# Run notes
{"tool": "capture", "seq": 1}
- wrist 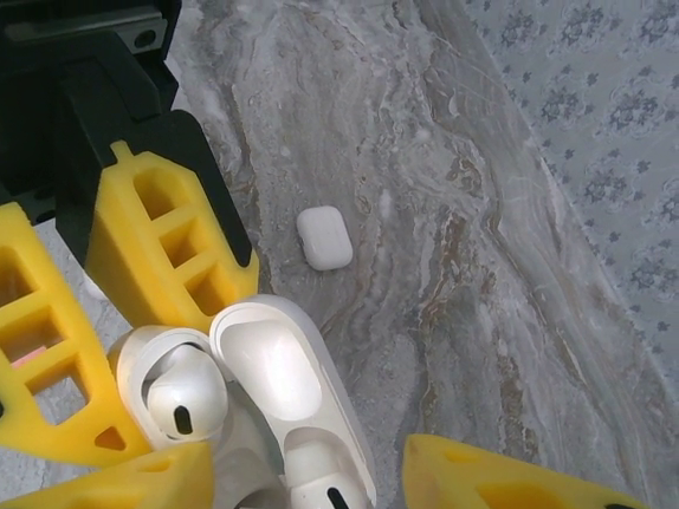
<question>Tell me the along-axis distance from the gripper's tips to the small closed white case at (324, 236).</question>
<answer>around 32.3 centimetres</answer>
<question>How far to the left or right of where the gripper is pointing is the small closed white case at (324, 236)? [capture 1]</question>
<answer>2.0 centimetres right</answer>
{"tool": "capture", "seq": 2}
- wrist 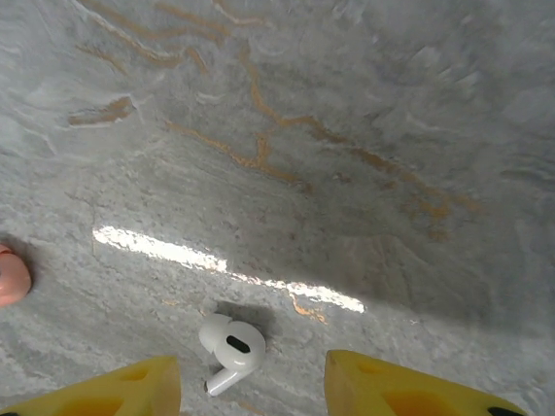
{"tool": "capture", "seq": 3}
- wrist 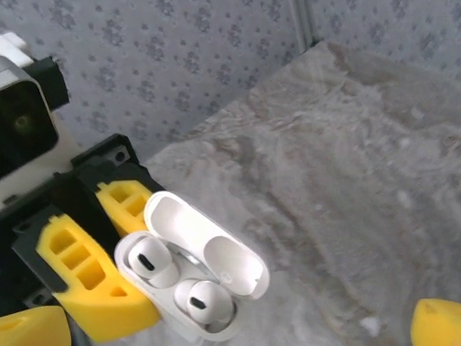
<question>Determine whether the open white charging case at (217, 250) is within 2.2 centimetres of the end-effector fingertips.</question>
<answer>no</answer>
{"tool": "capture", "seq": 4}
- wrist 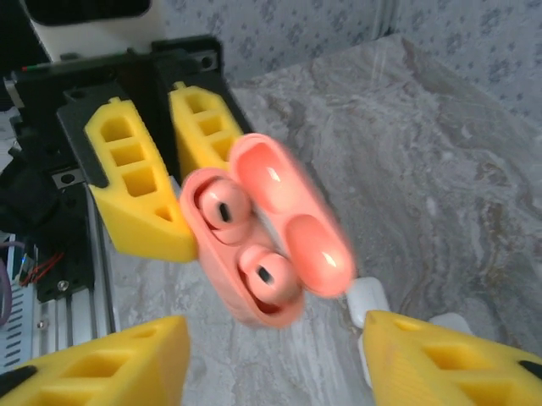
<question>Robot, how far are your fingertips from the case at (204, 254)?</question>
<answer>around 3.6 centimetres</answer>
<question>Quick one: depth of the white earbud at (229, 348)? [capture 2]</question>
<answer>around 11.7 centimetres</answer>
